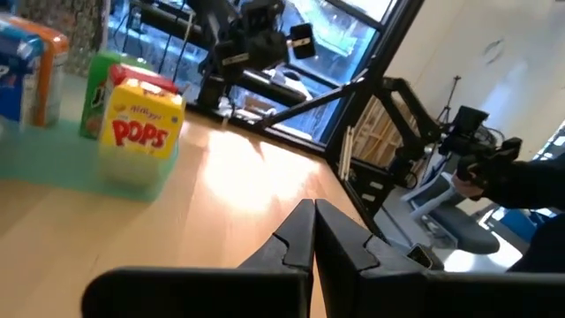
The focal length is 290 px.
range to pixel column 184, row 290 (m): 0.035
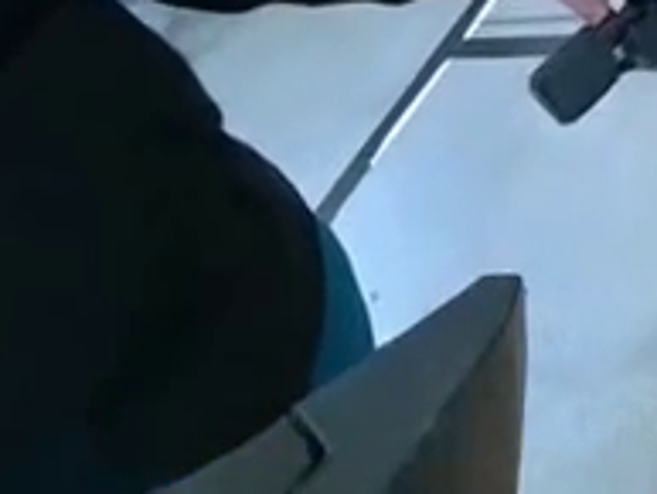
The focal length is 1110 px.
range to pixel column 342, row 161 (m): 2.607
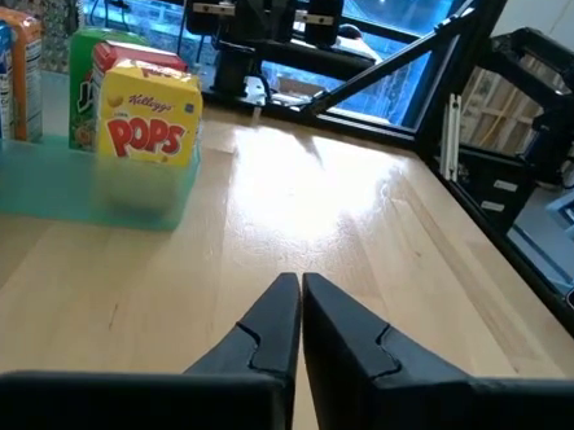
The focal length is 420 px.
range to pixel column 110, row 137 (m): 0.325
